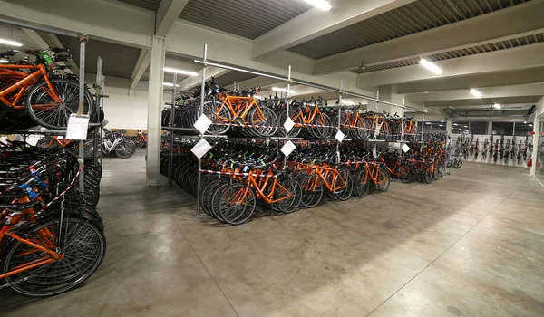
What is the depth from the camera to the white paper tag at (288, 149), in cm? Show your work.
Edges: (292, 142), (282, 153)
True span parallel to the image plane ≈ 24.9 cm
Span in pixels = sqrt((292 - 282)^2 + (153 - 142)^2) = 15 px
Focal length ≈ 250 px
Distance = focal length * true span / span in pixels = 250 * 24.9 / 15 = 415.0 cm
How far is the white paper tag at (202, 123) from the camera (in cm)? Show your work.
Edges: (208, 117), (197, 130)
True span parallel to the image plane ≈ 23.5 cm
Span in pixels = sqrt((208 - 197)^2 + (130 - 117)^2) = 17 px
Distance = focal length * true span / span in pixels = 250 * 23.5 / 17 = 345.6 cm
